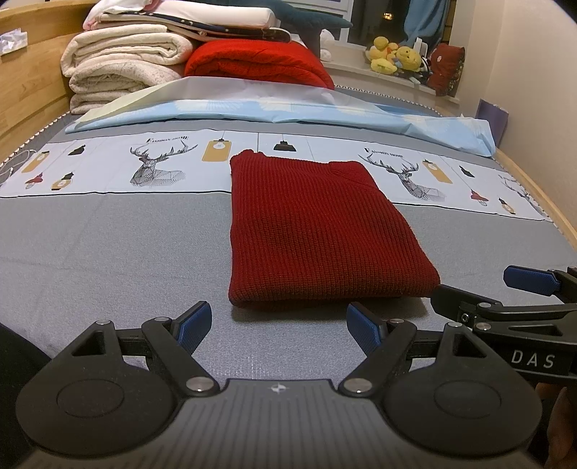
Operator: Estimate the folded red sweater located at (317, 231)'s real width, not how big it looks in the image. Use millimeters.
Robot: 232
Operator: Let me know the depth of the folded red sweater located at (317, 231). Use millimeters.
Robot: 316
